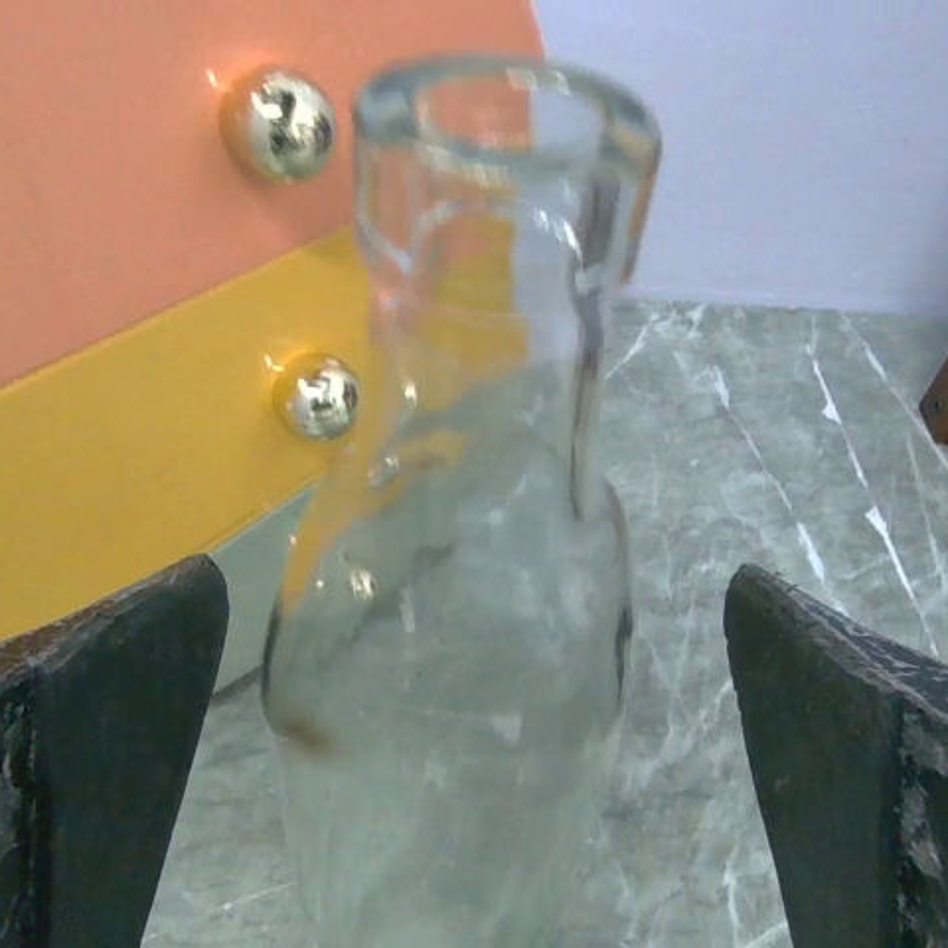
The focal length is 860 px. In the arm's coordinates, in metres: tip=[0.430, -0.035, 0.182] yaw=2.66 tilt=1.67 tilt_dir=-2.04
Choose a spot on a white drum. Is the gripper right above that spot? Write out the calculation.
White drum: at (10, 297)
Going straight down, the gripper lands at: (436, 909)
Error right in the image ≈ -0.088 m
Error up in the image ≈ 0.040 m
Image right, in the arm's axes = (cos(yaw), sin(yaw)) = (cos(2.66), sin(2.66)) = (-0.886, 0.463)
Image up, in the arm's axes = (-sin(yaw), cos(yaw)) = (-0.463, -0.886)
Move = error right × image right + error up × image up = -0.088 × (-0.886, 0.463) + 0.040 × (-0.463, -0.886) = (0.059, -0.076) m
New position = tip + move = (0.430, -0.035) + (0.059, -0.076) = (0.489, -0.111) m
Length of the move = √(0.059² + (-0.076)²) = 0.096 m
Lined up (within 0.02 m)? 0.096 ≥ 0.02, so no
